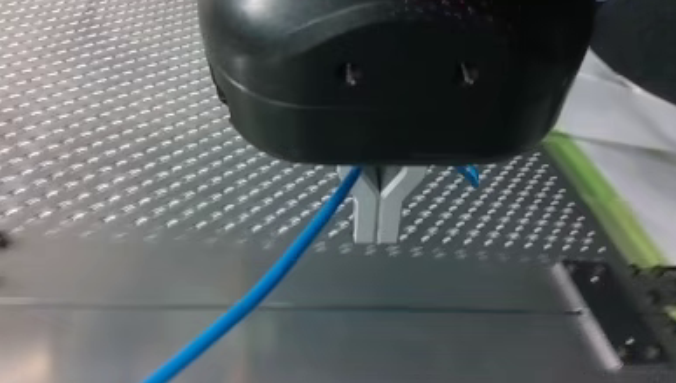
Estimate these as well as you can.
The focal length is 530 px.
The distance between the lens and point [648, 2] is 91.0 centimetres.
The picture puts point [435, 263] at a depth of 41.5 centimetres.
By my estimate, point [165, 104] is 48.0 centimetres from the camera.
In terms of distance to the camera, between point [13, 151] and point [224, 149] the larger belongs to point [224, 149].
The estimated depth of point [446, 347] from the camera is 35.6 centimetres.
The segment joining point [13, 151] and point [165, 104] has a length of 13.3 centimetres.
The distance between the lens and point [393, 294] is 37.9 centimetres.
